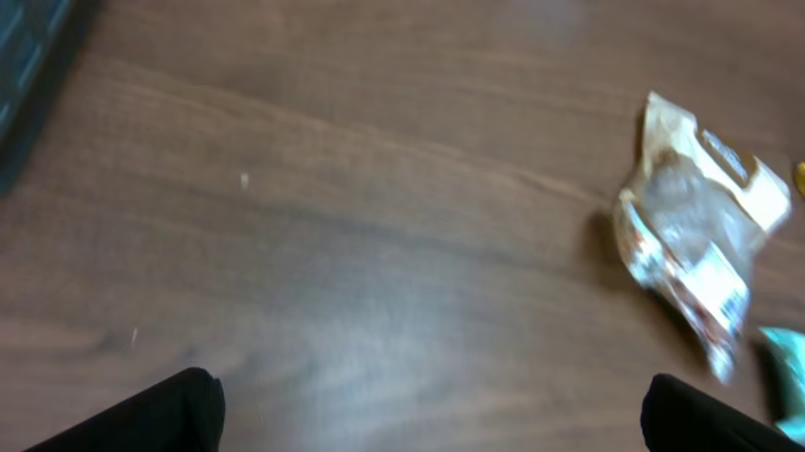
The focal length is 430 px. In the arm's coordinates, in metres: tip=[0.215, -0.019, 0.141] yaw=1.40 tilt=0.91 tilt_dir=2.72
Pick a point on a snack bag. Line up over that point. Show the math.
Snack bag: pixel (703, 204)
Spot straight below the gripper: (337, 415)
Error right in the image ≈ 0.251 m
Error up in the image ≈ 0.148 m
Image right, in the arm's axes = (cos(yaw), sin(yaw)) = (cos(1.40), sin(1.40)) = (0.170, 0.985)
Image up, in the arm's axes = (-sin(yaw), cos(yaw)) = (-0.985, 0.170)
Move = error right × image right + error up × image up = 0.251 × (0.170, 0.985) + 0.148 × (-0.985, 0.170) = (-0.103, 0.272) m
New position = tip + move = (0.215, -0.019) + (-0.103, 0.272) = (0.112, 0.253) m
Distance to move = √((-0.103)² + 0.272²) = 0.291 m
Already lined up (within 0.02 m)? 0.291 ≥ 0.02, so no
